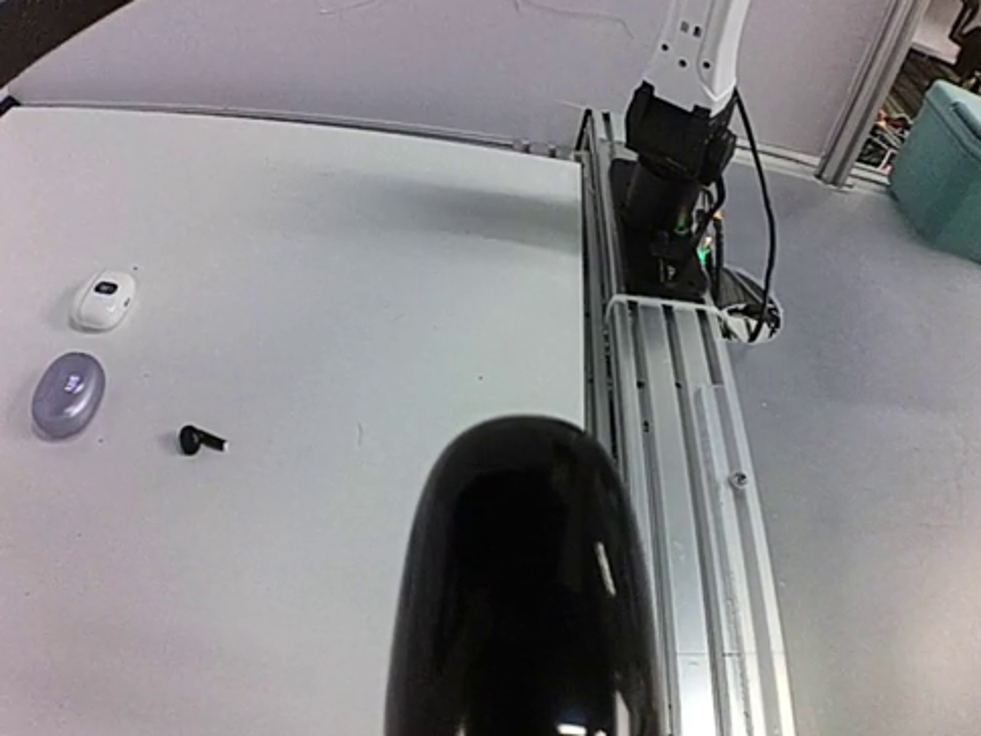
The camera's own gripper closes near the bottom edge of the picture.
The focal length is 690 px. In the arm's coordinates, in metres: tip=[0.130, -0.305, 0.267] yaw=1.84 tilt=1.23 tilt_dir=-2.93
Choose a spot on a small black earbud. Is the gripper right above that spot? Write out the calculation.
Small black earbud: at (199, 438)
Where the gripper would land: (526, 713)
Gap right in the image ≈ -0.173 m
Gap up in the image ≈ 0.222 m
Image right, in the arm's axes = (cos(yaw), sin(yaw)) = (cos(1.84), sin(1.84)) = (-0.266, 0.964)
Image up, in the arm's axes = (-sin(yaw), cos(yaw)) = (-0.964, -0.266)
Move = gap right × image right + gap up × image up = -0.173 × (-0.266, 0.964) + 0.222 × (-0.964, -0.266) = (-0.168, -0.226) m
New position = tip + move = (0.130, -0.305) + (-0.168, -0.226) = (-0.038, -0.531) m
Length of the move = √((-0.168)² + (-0.226)²) = 0.282 m
Lined up (within 0.02 m)? 0.282 ≥ 0.02, so no
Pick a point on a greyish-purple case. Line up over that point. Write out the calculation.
Greyish-purple case: at (71, 388)
Where the gripper would land: (526, 713)
Gap right in the image ≈ -0.269 m
Gap up in the image ≈ 0.232 m
Image right, in the arm's axes = (cos(yaw), sin(yaw)) = (cos(1.84), sin(1.84)) = (-0.266, 0.964)
Image up, in the arm's axes = (-sin(yaw), cos(yaw)) = (-0.964, -0.266)
Move = gap right × image right + gap up × image up = -0.269 × (-0.266, 0.964) + 0.232 × (-0.964, -0.266) = (-0.152, -0.321) m
New position = tip + move = (0.130, -0.305) + (-0.152, -0.321) = (-0.022, -0.626) m
Length of the move = √((-0.152)² + (-0.321)²) = 0.355 m
Lined up before the move (within 0.02 m)? 0.355 ≥ 0.02, so no
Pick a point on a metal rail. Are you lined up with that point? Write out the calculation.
Metal rail: at (677, 491)
Where the gripper would land: (526, 713)
Gap right in the image ≈ 0.140 m
Gap up in the image ≈ 0.220 m
Image right, in the arm's axes = (cos(yaw), sin(yaw)) = (cos(1.84), sin(1.84)) = (-0.266, 0.964)
Image up, in the arm's axes = (-sin(yaw), cos(yaw)) = (-0.964, -0.266)
Move = gap right × image right + gap up × image up = 0.140 × (-0.266, 0.964) + 0.220 × (-0.964, -0.266) = (-0.249, 0.076) m
New position = tip + move = (0.130, -0.305) + (-0.249, 0.076) = (-0.119, -0.229) m
Length of the move = √((-0.249)² + 0.076²) = 0.260 m
Lined up (within 0.02 m)? 0.260 ≥ 0.02, so no
